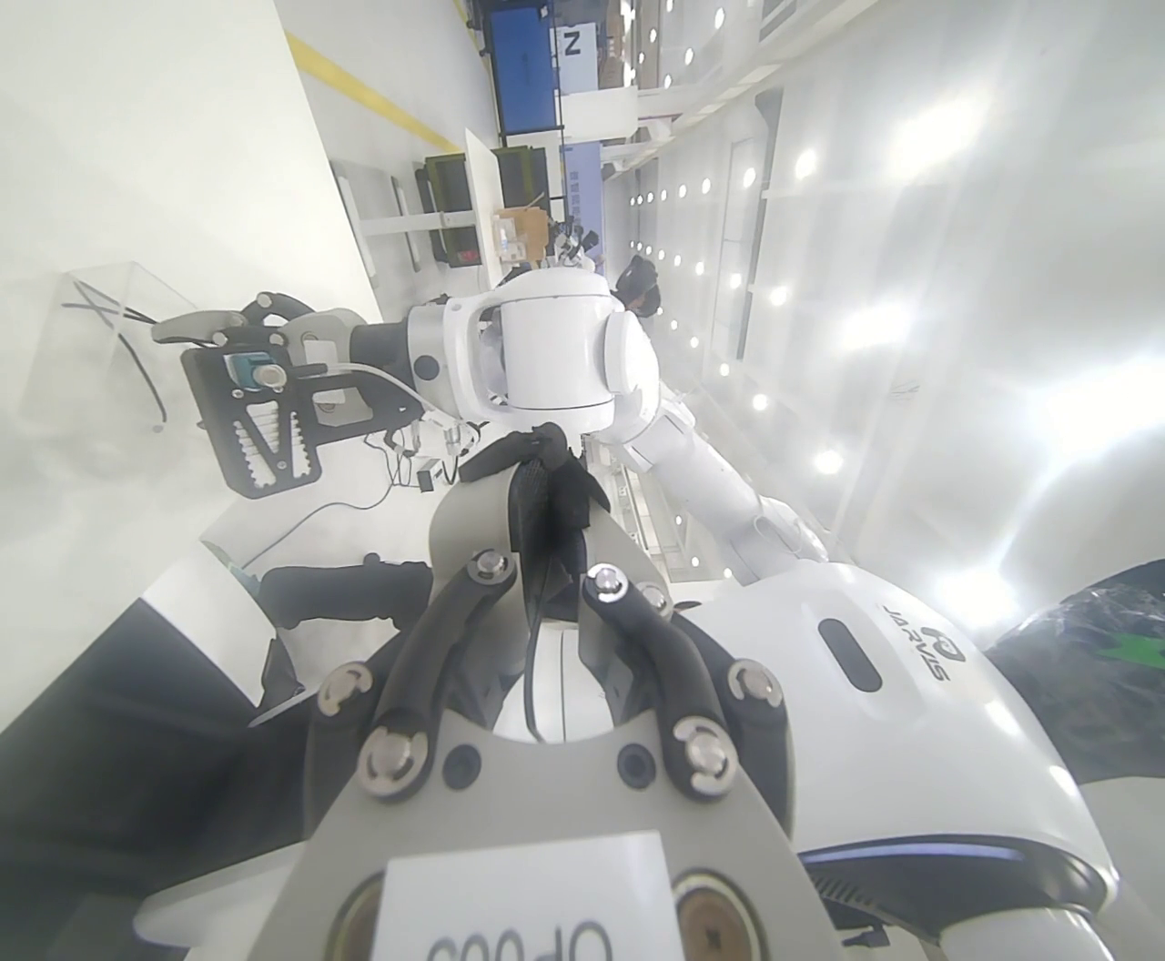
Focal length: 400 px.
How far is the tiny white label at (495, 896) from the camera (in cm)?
4.7
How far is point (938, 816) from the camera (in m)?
0.290
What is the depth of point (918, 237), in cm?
358.7
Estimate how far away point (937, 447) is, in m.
3.645
